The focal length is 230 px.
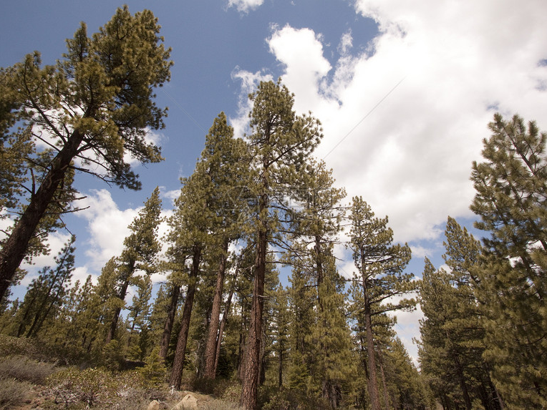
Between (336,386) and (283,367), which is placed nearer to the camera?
(336,386)

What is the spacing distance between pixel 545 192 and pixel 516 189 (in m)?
0.79

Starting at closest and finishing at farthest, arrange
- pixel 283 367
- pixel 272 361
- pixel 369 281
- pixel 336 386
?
pixel 336 386 < pixel 369 281 < pixel 272 361 < pixel 283 367

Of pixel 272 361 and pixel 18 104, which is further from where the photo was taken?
pixel 272 361

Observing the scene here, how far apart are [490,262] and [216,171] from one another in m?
13.2

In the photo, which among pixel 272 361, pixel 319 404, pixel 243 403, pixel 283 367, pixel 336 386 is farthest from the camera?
pixel 283 367

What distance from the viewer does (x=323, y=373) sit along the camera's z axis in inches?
472

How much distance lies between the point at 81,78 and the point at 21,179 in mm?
12340

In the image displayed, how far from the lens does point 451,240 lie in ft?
65.9

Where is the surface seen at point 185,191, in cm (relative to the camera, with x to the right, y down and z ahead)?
(-583, -89, 1552)

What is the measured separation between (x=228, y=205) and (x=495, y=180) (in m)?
10.7

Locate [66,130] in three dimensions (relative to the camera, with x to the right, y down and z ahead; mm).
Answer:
(-7019, -2529, 8077)

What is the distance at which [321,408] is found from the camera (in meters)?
10.2

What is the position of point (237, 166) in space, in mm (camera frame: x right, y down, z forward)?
(-1620, -1727, 10492)

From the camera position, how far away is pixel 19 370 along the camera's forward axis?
6034 millimetres

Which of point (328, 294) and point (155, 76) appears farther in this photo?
point (328, 294)

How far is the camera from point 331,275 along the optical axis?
15876 millimetres

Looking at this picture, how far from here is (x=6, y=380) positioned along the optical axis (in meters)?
5.31

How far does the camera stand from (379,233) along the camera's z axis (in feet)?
50.9

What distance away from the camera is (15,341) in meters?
8.30

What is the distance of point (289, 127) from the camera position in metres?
10.9

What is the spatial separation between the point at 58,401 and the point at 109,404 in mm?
1010

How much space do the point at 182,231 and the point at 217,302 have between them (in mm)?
4626
